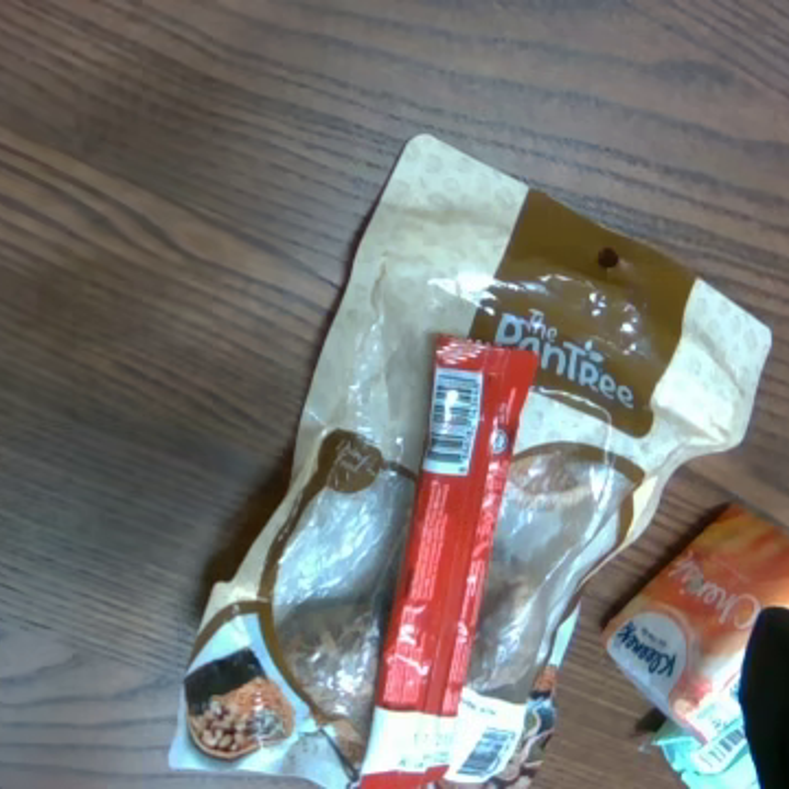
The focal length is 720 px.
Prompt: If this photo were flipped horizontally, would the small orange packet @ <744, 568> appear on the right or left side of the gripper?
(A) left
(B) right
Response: (A) left

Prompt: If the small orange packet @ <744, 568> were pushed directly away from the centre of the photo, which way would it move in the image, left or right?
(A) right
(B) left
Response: (A) right

